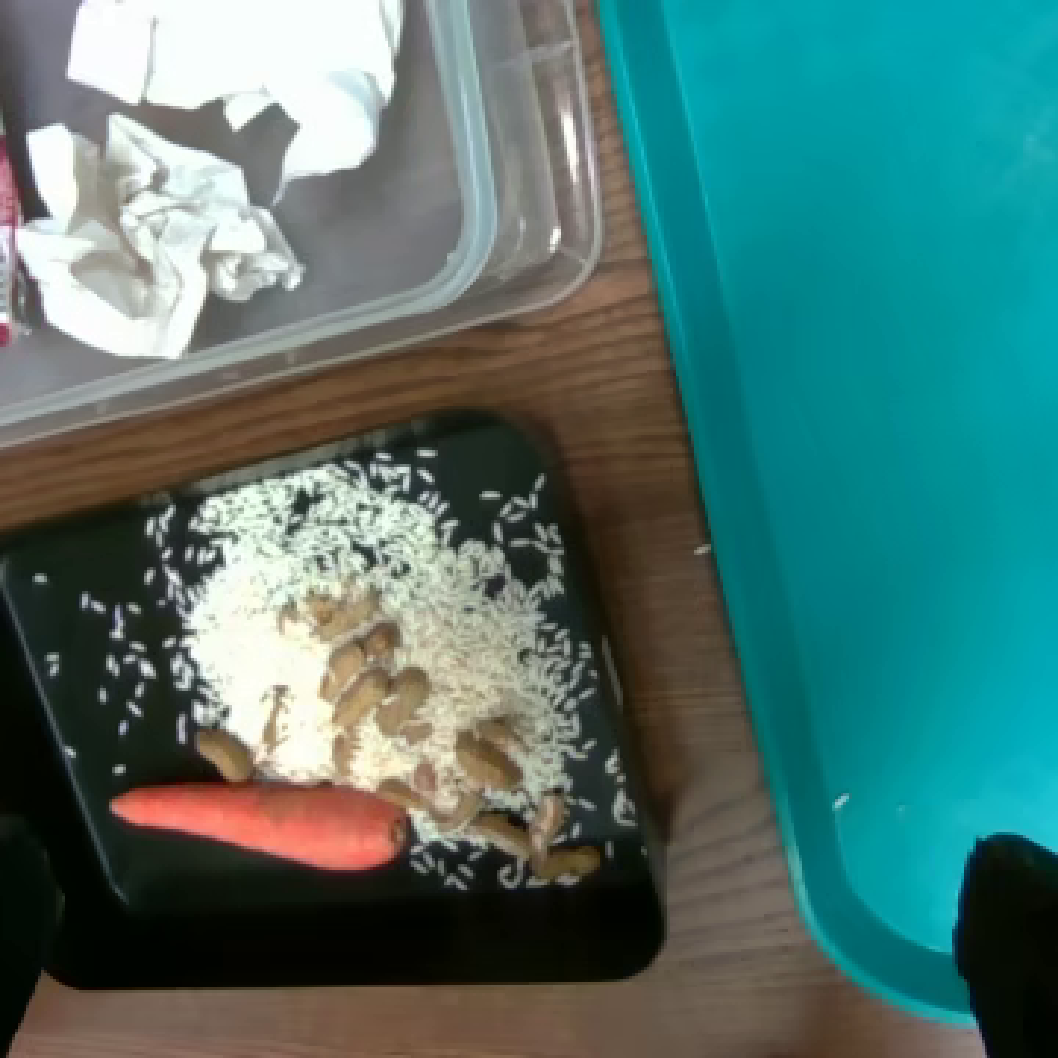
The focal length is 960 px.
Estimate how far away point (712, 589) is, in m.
0.301
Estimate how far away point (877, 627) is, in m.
0.286
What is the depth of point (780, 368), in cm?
27.7
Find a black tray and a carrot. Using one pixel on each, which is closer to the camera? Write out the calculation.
Black tray: at (189, 912), depth ≈ 40.5 cm
Carrot: at (333, 827), depth ≈ 34.5 cm
Depths: 34.5 < 40.5
Closer: carrot
